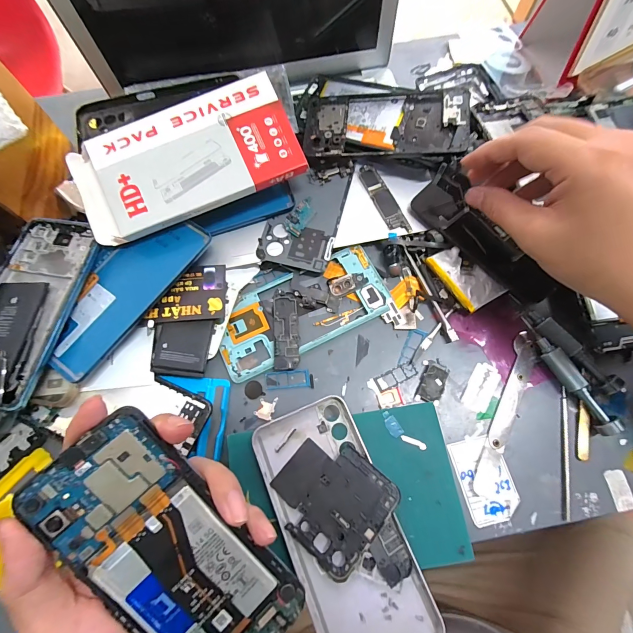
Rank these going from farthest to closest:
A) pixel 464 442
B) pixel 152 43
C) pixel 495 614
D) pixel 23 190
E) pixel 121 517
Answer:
pixel 495 614 → pixel 152 43 → pixel 23 190 → pixel 464 442 → pixel 121 517

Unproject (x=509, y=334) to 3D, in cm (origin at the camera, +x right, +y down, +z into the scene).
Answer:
(17.2, 1.6, 28.4)

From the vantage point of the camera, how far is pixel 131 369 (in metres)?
0.28

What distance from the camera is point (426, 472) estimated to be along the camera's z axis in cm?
23.7

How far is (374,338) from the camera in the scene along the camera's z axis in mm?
289

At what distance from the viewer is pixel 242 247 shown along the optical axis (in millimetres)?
311

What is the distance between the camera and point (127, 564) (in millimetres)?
170

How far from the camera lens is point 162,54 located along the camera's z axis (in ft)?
1.17

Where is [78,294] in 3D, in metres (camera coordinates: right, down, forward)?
(-0.202, -0.018, 0.270)

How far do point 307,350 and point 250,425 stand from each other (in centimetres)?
7.9

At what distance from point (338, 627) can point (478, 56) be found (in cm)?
55.8

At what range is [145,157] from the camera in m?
0.28

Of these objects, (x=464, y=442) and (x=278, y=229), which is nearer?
(x=464, y=442)

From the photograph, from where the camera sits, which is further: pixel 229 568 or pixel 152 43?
pixel 152 43

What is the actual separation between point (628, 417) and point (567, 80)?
0.35m

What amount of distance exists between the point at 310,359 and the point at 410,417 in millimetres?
95

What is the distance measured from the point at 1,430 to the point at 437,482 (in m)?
0.33

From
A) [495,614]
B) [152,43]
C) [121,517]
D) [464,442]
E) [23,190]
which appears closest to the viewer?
[121,517]

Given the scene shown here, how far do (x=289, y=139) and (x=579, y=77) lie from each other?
1.045 feet

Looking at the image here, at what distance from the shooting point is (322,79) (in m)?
0.35

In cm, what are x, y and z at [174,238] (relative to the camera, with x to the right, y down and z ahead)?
(-13.1, -7.2, 29.2)

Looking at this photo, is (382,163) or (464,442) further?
(382,163)

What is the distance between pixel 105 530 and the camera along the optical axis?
0.17 metres
